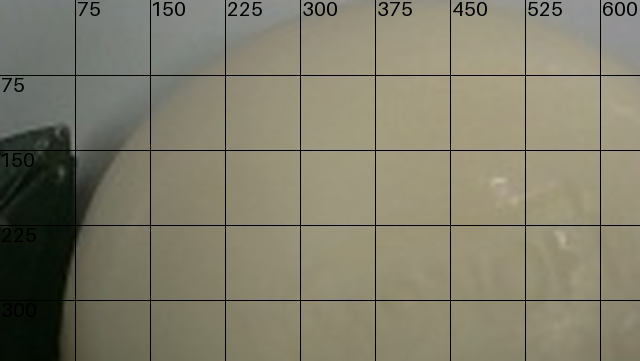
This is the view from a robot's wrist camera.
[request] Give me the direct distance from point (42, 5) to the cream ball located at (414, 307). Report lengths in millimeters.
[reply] 72 mm
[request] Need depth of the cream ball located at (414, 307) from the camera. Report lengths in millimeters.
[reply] 67 mm
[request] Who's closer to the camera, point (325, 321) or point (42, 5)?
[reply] point (325, 321)
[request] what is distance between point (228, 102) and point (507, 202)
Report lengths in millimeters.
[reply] 26 mm
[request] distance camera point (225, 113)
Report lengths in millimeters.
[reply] 73 mm
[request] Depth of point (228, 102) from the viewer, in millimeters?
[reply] 74 mm
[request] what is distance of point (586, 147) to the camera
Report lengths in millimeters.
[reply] 71 mm
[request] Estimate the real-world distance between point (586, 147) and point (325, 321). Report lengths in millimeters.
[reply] 28 mm
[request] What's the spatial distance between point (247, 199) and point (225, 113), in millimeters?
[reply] 9 mm
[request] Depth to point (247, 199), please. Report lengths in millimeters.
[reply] 69 mm
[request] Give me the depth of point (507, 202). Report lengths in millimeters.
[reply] 69 mm
